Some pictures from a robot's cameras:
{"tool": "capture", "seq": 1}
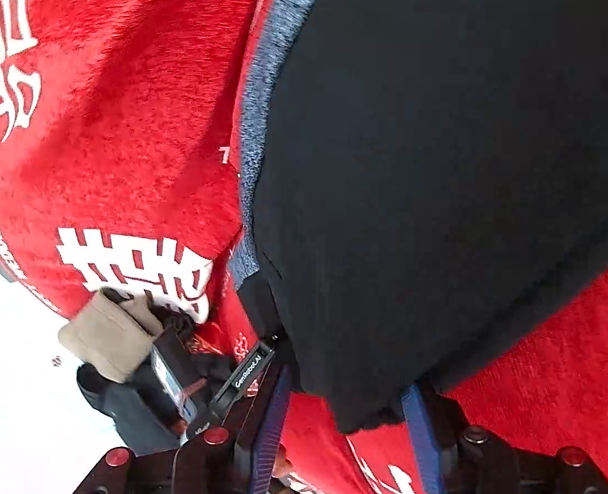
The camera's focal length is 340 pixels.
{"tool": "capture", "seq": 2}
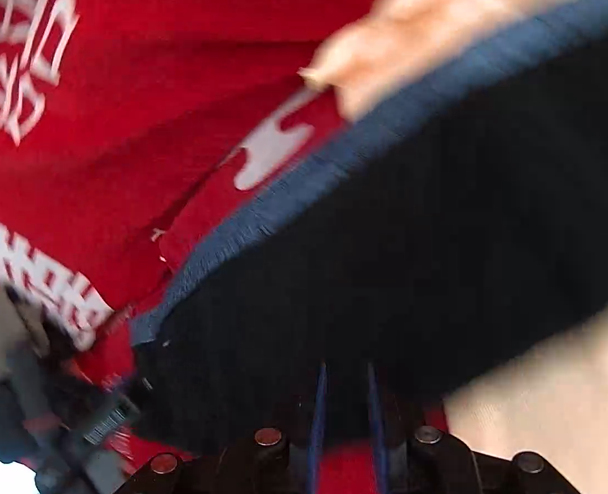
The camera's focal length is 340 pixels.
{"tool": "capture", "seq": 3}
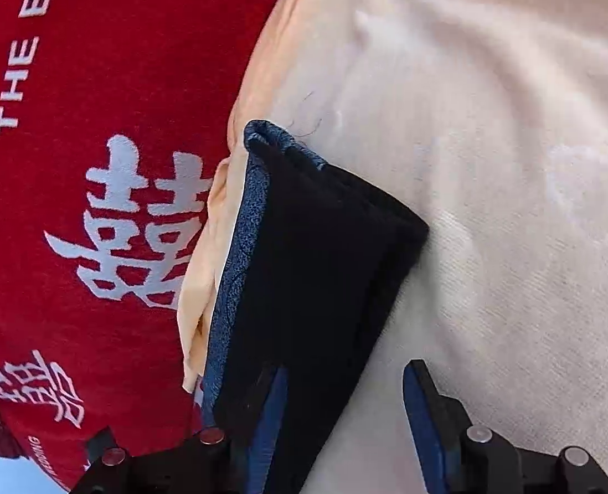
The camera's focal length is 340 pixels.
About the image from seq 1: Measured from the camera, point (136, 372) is 0.61 m away.
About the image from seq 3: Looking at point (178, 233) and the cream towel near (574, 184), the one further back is point (178, 233).
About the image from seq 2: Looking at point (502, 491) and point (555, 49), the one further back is point (555, 49).
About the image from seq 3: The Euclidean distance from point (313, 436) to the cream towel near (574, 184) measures 0.18 m.
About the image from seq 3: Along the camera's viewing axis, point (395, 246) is 0.13 m out.
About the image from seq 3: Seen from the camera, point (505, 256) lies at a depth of 0.10 m.
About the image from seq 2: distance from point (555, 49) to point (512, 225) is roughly 0.11 m
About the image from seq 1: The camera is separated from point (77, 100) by 0.25 m.
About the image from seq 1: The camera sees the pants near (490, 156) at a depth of 0.07 m.
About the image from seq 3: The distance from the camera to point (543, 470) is 0.06 m.
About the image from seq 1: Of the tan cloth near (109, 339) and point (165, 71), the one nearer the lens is point (165, 71).
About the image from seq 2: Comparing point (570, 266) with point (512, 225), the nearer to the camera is point (570, 266).
